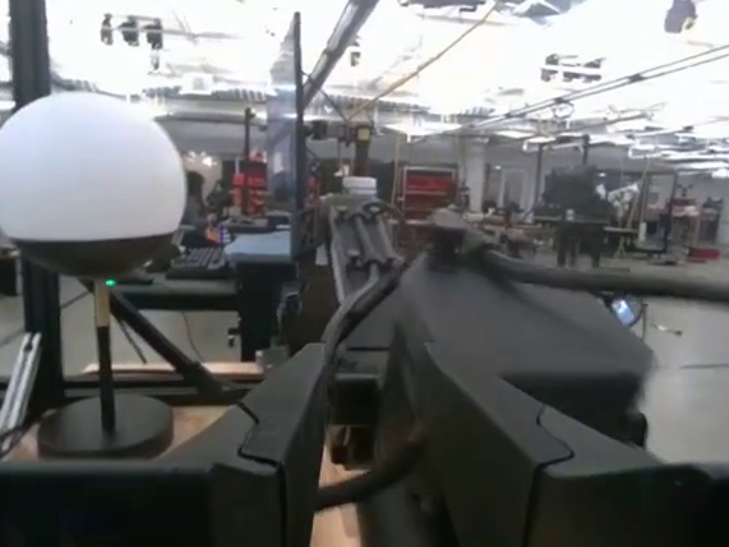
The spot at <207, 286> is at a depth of one hundred twenty-two centimetres.
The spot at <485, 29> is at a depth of four hundred seventy-seven centimetres.
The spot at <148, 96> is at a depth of four hundred forty-two centimetres.
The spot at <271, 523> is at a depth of five centimetres.
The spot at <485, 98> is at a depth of four hundred ninety-nine centimetres.
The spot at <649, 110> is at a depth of five hundred three centimetres.
